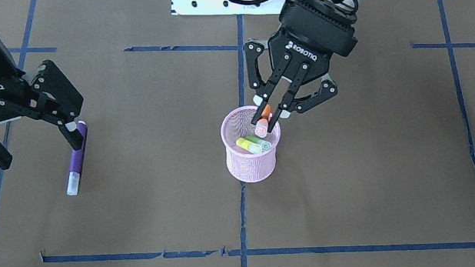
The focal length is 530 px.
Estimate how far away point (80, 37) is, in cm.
98.9
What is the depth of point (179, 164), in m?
0.892
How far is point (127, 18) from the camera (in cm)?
101.5
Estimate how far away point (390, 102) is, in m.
0.963
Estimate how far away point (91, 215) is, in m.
0.848
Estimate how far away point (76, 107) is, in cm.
56.2
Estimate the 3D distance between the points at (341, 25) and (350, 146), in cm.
37.6
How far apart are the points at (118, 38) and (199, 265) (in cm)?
47.1
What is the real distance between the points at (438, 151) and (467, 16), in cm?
32.4
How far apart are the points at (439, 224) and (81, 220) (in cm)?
57.8
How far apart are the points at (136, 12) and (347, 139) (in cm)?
47.6
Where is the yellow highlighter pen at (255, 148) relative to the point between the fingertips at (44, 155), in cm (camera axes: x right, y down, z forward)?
23.7, -2.0, 17.5
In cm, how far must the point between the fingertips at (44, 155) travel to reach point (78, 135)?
5.8
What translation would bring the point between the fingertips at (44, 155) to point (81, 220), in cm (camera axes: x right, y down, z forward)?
-4.3, 9.0, 22.9
